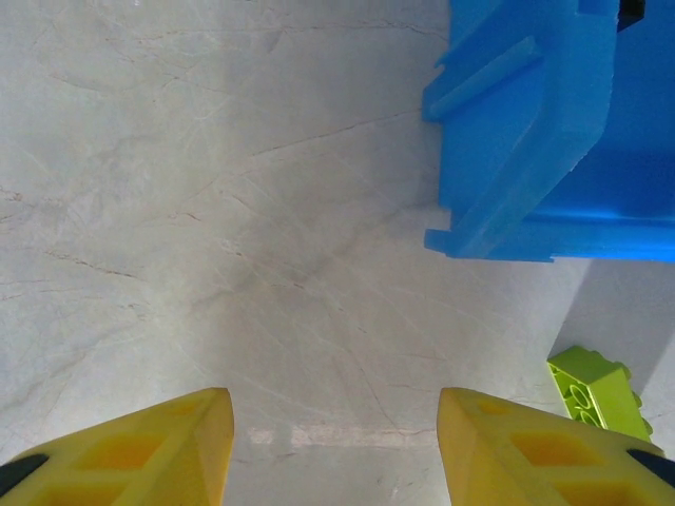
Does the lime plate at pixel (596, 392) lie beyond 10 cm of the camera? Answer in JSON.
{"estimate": true}

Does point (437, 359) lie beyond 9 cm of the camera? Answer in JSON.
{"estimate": true}

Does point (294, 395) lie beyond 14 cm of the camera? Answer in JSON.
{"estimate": true}

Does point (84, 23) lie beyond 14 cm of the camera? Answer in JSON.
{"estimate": true}

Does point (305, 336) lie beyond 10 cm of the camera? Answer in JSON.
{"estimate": true}

